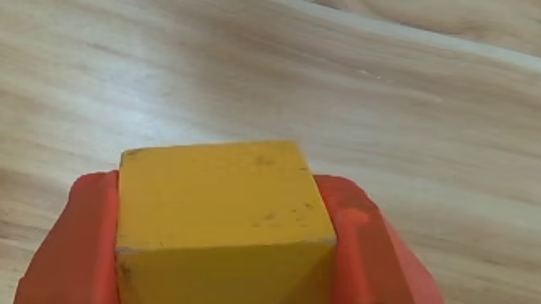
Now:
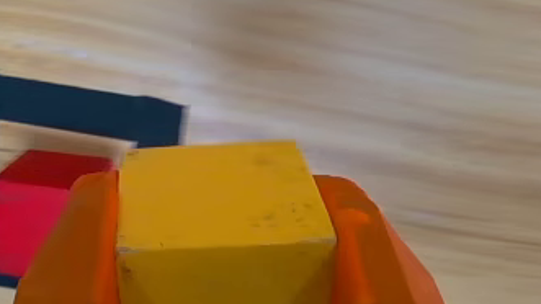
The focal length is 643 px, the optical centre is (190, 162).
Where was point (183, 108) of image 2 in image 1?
out of view
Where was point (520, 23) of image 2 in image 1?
[310, 96]
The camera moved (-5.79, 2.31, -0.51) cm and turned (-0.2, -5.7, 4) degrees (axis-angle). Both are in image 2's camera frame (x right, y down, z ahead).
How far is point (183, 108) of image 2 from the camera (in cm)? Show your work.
In image 1: out of view, so can't triangulate
Estimated depth: about 26.7 cm
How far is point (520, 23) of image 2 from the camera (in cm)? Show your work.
In image 1: (310, 96)
Lens distortion: small
Corrected for the turn = (310, 96) rotated by (0.2, 5.7, -4) degrees = (373, 81)
Parallax in x = 373 - 520 = -147 px
Pixels from centre = 373 - 190 = 183 px
Depth = (focal length * move right - pixels from centre * move ahead) / parallax = (643 * (-5.79) - 183 * (-0.51)) / (-147) = (-3722.97 - (-93.33)) / (-147) = -3629.64 / (-147) = 24.7 cm
